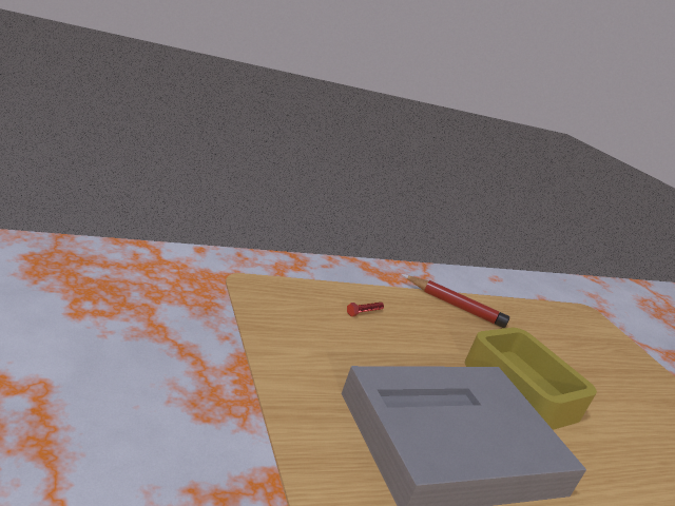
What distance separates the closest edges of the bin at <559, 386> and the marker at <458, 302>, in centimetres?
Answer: 3.7 centimeters
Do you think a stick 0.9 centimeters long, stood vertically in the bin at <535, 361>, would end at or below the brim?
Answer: yes
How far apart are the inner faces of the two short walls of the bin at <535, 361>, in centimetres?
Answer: 6.5 centimeters
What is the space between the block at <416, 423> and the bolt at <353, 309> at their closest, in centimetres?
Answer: 8.2 centimeters
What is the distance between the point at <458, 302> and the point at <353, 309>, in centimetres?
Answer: 11.0 centimeters
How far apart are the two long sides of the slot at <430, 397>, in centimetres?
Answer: 1.5 centimeters
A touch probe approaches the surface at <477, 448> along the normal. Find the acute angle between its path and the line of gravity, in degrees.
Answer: 0 deg
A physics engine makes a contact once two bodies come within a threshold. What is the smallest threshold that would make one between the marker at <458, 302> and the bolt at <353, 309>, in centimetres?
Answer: 6.3 centimeters
